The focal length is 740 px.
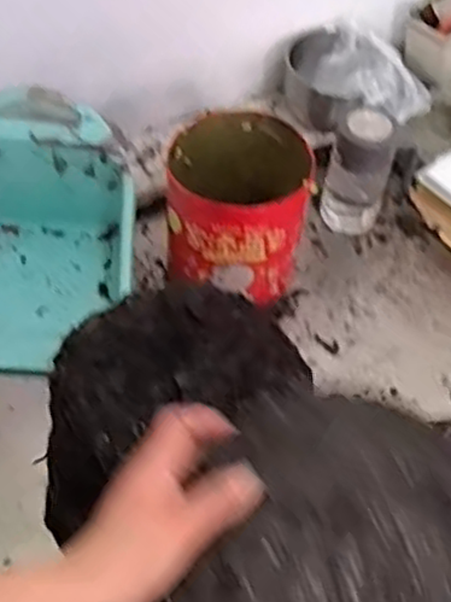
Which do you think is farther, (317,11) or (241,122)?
(317,11)

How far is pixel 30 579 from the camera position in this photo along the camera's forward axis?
0.389 meters

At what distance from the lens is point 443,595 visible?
1.329 ft

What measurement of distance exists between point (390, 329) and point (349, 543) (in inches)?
19.41

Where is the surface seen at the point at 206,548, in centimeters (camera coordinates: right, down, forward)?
(-1.0, 13.7, 41.5)

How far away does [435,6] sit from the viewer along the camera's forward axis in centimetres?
105.6

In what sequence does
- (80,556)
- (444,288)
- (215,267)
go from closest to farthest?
1. (80,556)
2. (215,267)
3. (444,288)

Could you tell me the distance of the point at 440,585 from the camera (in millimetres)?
407

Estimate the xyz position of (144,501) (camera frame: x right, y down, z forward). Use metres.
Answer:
(-0.045, 0.111, 0.413)

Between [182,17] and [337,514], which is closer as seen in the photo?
[337,514]

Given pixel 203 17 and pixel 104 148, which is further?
pixel 203 17

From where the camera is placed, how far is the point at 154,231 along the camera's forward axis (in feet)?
3.141

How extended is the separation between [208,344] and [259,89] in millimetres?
555

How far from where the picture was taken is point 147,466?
421mm

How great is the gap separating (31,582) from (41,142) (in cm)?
57.8

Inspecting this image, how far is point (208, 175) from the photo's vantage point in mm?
875

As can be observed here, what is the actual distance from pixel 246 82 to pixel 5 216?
378mm

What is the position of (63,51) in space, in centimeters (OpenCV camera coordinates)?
(-19.7, -30.4, 90.2)

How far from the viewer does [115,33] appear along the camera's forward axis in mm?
911

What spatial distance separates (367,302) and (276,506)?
507 millimetres

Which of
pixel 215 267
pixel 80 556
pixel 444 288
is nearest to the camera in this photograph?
pixel 80 556

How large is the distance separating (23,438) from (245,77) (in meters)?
0.567

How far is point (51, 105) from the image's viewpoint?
842 millimetres
